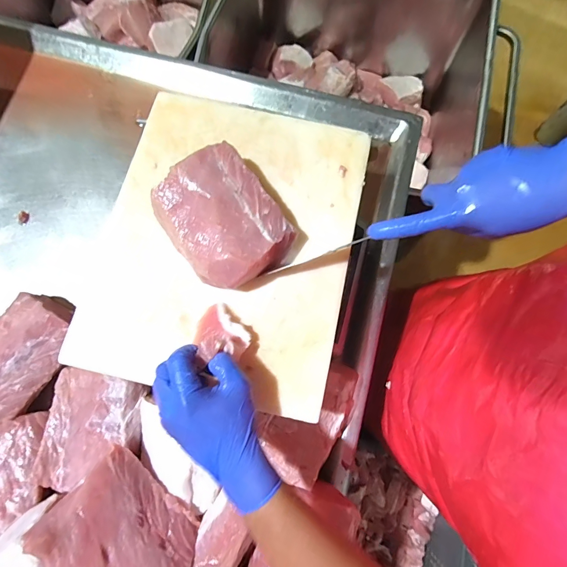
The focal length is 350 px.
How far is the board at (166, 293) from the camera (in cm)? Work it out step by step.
Endpoints: (210, 99), (147, 385)
Real span ≈ 36.6 cm
Span in pixels = √((210 - 147)² + (385 - 99)²) = 293 px
Depth = focal length × real span / span in pixels = 350 × 36.6 / 293 = 43.7 cm
